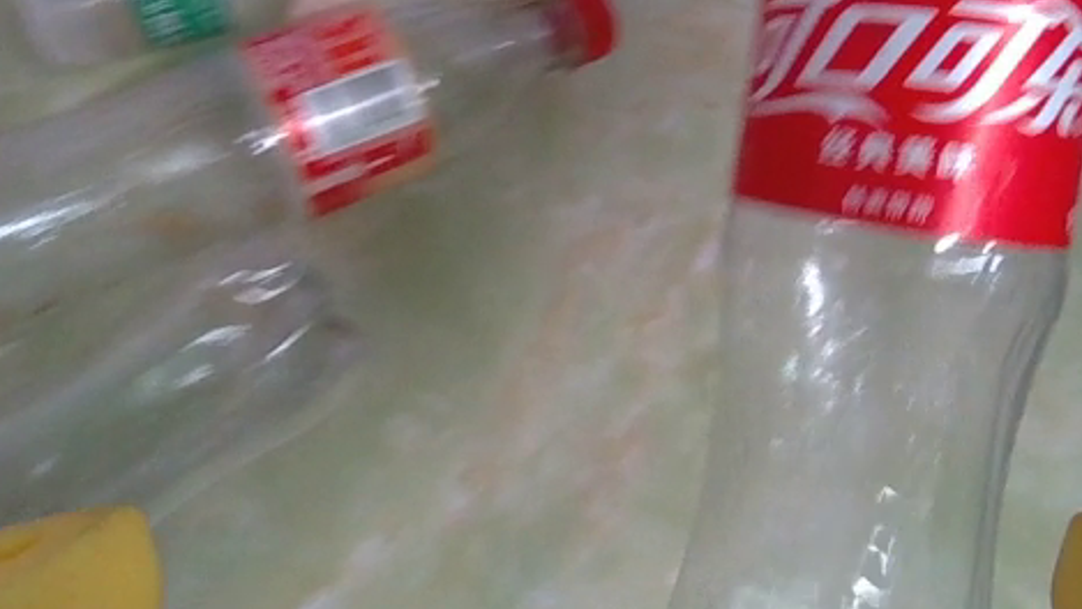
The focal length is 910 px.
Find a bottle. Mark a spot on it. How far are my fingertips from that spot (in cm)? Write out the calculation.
Where the fingertips would meet: at (603, 499), depth ~ 9.5 cm
Bottle: at (928, 54), depth ~ 14.6 cm
Forward = object depth - fingertip depth = 14.6 - 9.5 = 5.1 cm
Right of the fingertips ~ 5.3 cm
Down from the fingertips ~ -5.6 cm
Total distance = sqrt(forward**2 + right**2 + down**2) = sqrt(5.1**2 + 5.3**2 + (-5.6)**2) = 9.2 cm
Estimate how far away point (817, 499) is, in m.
0.153
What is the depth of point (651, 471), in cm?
30.0
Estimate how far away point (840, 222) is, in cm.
15.2
